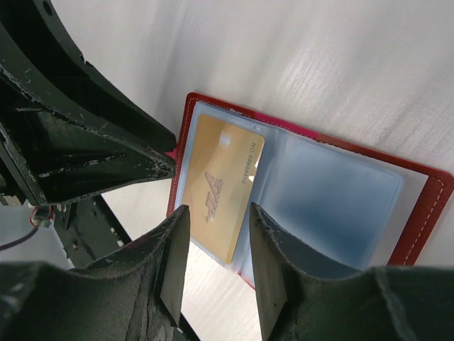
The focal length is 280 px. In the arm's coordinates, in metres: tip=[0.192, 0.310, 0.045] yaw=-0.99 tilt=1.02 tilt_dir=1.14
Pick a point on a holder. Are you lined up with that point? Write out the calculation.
Holder: at (425, 207)
Going straight down, the gripper lands at: (245, 204)
Error right in the picture ≈ 0.088 m
Error up in the picture ≈ 0.008 m
Picture right, in the arm's axes = (cos(yaw), sin(yaw)) = (cos(-0.99), sin(-0.99)) = (0.549, -0.836)
Picture up, in the arm's axes = (-sin(yaw), cos(yaw)) = (0.836, 0.549)
Move = error right × picture right + error up × picture up = 0.088 × (0.549, -0.836) + 0.008 × (0.836, 0.549) = (0.055, -0.069) m
New position = tip + move = (0.192, 0.310) + (0.055, -0.069) = (0.247, 0.241) m
Distance to move = √(0.055² + (-0.069)²) = 0.088 m
Lined up (within 0.02 m)? 0.088 ≥ 0.02, so no
